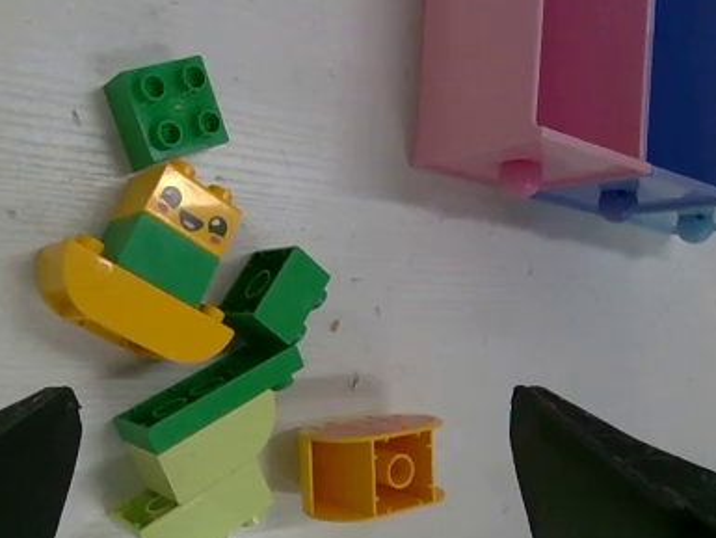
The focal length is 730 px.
How far into the scene is the green brick at [166, 108], counting from the camera, in inches?
Answer: 9.8
Do you know how wide the green brick at [166, 108] is, in inches?
Answer: 1.4
At what distance from the camera does the orange lego at [86, 289] appear, in inches?
Answer: 8.8
Quick check: how far is the orange lego at [86, 289] from the green brick at [166, 108], in inches?
Answer: 2.8
